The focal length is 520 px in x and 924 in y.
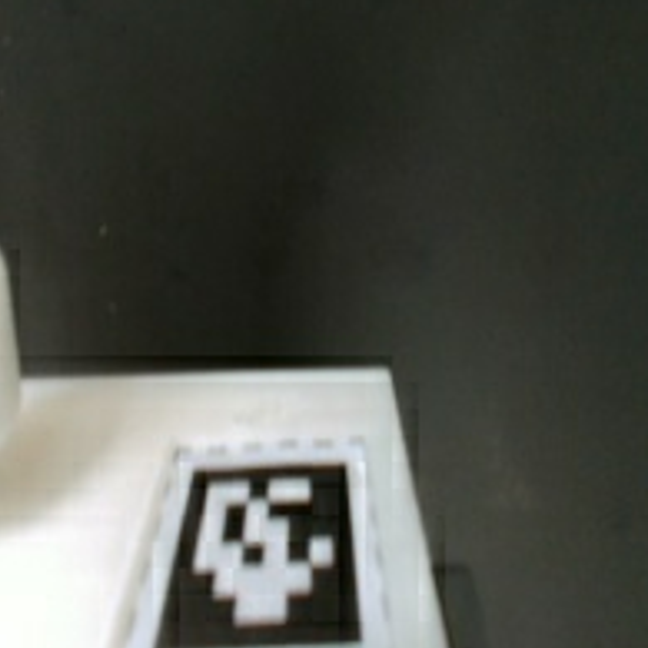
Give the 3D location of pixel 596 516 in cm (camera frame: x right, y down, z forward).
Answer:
(7.5, 3.0, 14.7)

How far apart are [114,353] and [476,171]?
9.5cm

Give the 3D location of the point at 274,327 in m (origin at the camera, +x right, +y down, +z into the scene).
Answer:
(-0.013, 0.000, 0.135)

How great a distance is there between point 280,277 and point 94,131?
4.8 centimetres

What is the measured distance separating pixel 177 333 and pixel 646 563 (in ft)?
0.442

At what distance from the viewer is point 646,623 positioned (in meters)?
0.154

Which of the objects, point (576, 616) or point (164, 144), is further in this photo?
point (576, 616)

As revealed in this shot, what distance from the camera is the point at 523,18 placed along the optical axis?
0.392 feet

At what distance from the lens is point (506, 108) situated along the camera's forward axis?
123 millimetres

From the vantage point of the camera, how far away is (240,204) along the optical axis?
0.419ft

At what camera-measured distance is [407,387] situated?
0.453 feet

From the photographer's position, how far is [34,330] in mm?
135

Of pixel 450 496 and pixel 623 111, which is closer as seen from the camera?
pixel 623 111

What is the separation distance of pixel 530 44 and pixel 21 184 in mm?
121

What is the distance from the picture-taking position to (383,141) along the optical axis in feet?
0.409

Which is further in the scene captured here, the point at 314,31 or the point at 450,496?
the point at 450,496

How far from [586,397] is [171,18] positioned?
0.382ft

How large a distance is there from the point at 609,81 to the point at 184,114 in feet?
0.324

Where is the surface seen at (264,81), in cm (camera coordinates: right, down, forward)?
(-1.4, -3.2, 12.2)

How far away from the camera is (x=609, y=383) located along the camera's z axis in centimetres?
13.8

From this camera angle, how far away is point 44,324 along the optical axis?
0.440ft
